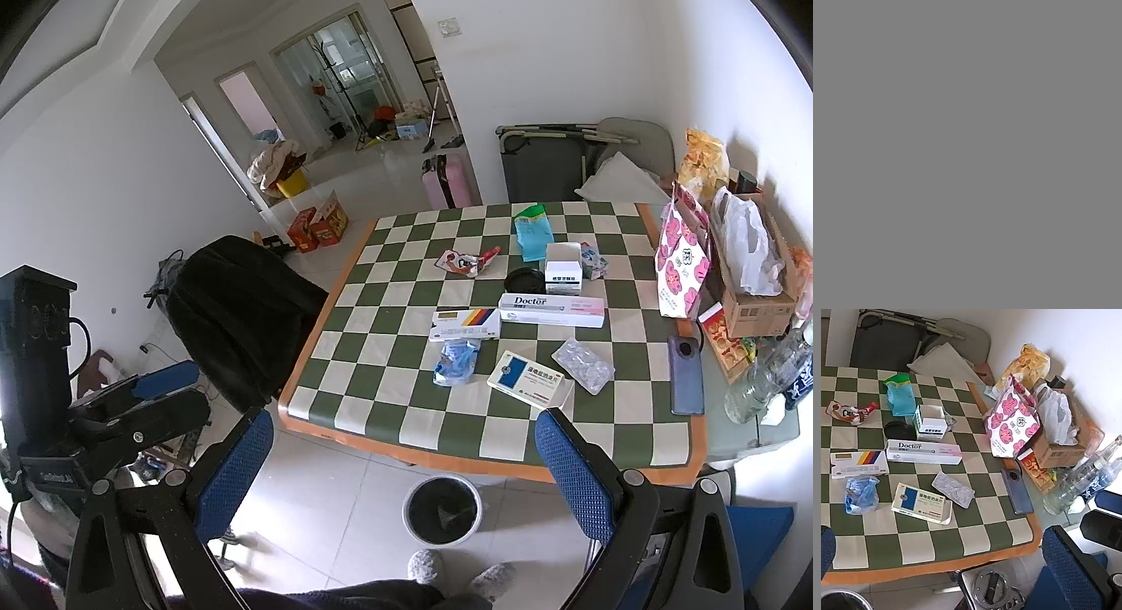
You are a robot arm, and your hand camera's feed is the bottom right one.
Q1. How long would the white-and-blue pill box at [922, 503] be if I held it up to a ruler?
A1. approx. 14.5 cm

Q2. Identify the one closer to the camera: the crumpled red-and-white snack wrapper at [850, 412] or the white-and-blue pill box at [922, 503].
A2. the white-and-blue pill box

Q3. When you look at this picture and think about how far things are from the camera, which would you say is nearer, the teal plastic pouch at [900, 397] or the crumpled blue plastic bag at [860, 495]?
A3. the crumpled blue plastic bag

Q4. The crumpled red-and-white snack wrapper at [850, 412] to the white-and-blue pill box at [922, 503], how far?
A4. approx. 33.6 cm

